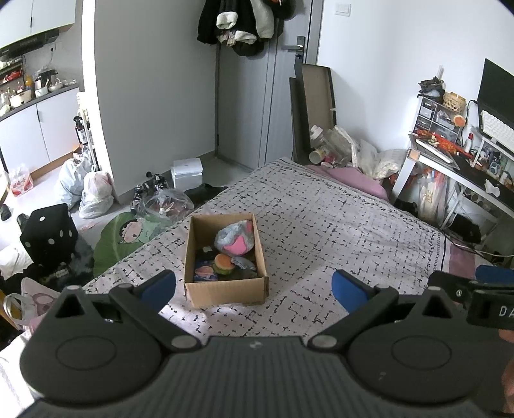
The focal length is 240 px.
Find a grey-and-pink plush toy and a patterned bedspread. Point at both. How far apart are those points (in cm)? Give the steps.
Grey-and-pink plush toy: at (234, 239), depth ≈ 52.1 cm
Patterned bedspread: at (321, 218), depth ≈ 70.6 cm
Offset in the image plane ≈ 25.0 cm
Depth offset = 70.6 - 52.1 = 18.5 cm
Total distance = √(offset in the image plane² + depth offset²) = √(25.0² + 18.5²) = 31.1 cm
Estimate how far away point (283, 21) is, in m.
1.06
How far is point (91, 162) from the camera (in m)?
1.29
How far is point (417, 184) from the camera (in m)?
1.03
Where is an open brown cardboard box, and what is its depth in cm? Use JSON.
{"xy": [225, 257], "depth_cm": 52.2}
